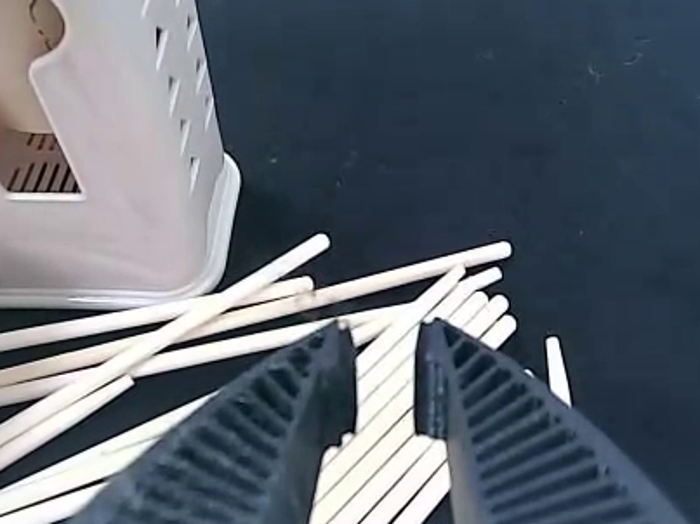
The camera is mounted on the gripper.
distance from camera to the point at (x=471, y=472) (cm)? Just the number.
9.8
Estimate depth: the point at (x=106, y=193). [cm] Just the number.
21.2
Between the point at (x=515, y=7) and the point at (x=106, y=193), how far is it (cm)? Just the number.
18.9
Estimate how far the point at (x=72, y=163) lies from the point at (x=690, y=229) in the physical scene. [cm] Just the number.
18.8
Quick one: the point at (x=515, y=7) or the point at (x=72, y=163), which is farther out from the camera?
point at (x=515, y=7)
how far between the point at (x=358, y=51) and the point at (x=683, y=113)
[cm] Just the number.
12.6
